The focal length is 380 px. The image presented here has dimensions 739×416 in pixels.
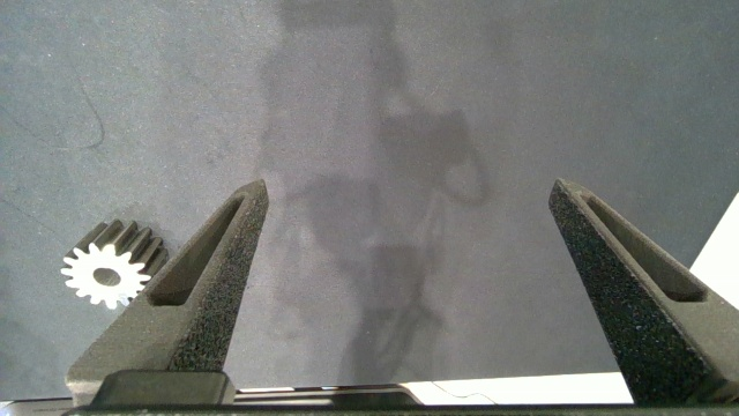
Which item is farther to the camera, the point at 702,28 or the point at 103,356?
the point at 702,28

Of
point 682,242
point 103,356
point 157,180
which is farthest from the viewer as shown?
point 682,242

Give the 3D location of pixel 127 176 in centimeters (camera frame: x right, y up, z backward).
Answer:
(-15.7, 2.1, -23.6)

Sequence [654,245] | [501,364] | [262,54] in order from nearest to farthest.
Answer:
[654,245] → [262,54] → [501,364]

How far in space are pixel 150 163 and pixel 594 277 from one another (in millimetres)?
245

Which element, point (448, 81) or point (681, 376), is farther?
point (448, 81)

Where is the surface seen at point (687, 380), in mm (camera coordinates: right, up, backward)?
(58, -32, -69)

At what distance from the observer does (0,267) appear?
25.6 centimetres

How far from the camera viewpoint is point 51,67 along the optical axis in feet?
0.67

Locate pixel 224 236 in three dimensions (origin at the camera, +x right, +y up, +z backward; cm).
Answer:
(-3.8, -0.7, -9.6)

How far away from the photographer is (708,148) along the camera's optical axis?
0.27 meters

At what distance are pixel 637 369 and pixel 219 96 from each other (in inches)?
8.93

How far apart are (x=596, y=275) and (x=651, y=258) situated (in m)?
0.01

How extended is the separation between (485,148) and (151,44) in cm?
20.9

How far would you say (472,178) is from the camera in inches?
10.38

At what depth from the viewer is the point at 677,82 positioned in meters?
0.25

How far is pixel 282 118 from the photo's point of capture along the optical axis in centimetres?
23.0

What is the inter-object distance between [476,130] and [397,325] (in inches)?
6.97

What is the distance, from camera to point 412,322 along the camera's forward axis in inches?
12.79

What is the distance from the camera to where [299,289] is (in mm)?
294

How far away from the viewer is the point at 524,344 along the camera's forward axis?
13.96 inches

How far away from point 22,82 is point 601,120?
35.0 cm

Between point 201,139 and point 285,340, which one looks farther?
point 285,340
